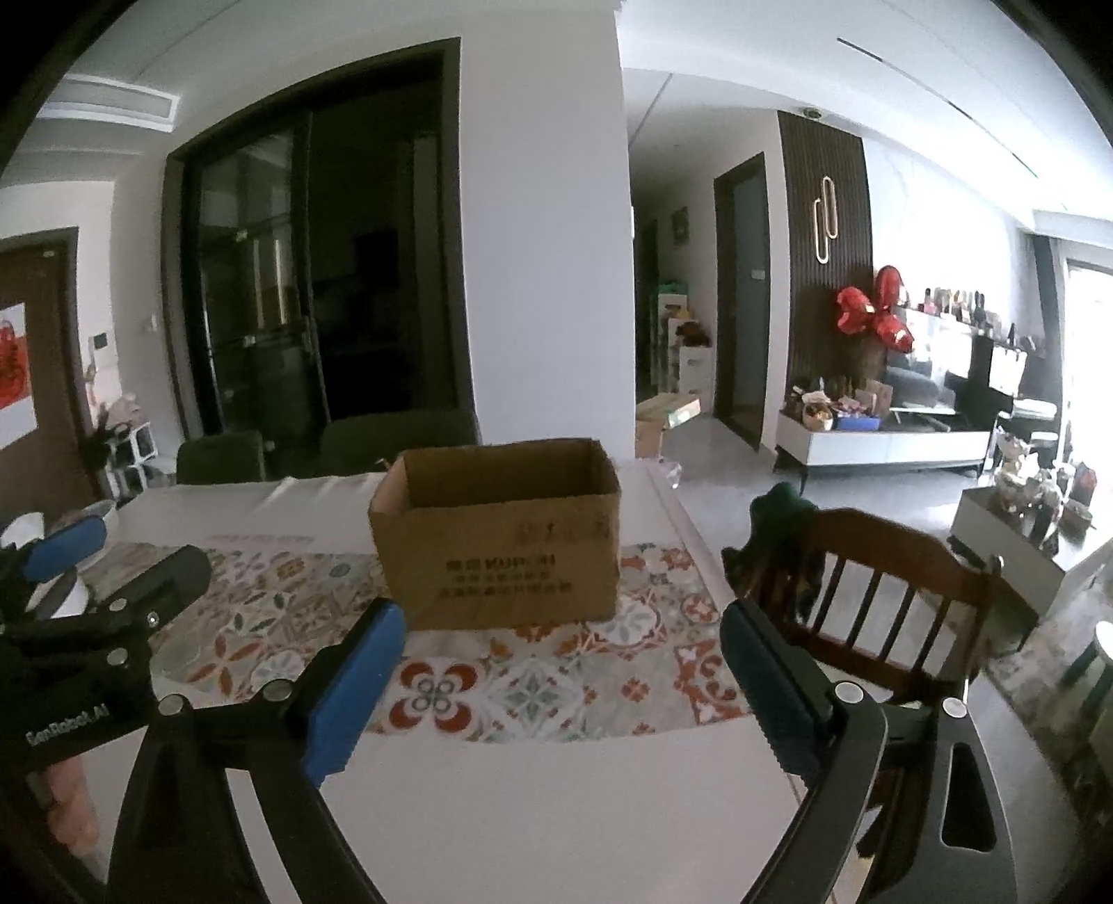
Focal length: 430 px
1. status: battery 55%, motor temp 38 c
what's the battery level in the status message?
the battery is at 55%.
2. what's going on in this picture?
a gripper with blue pads is held open over a table with a patterned runner and an open cardboard box, with a living area in the background.
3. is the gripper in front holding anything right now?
no, its jaws are open and empty.
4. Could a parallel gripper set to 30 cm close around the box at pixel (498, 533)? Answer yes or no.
yes
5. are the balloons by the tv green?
no, they're red.
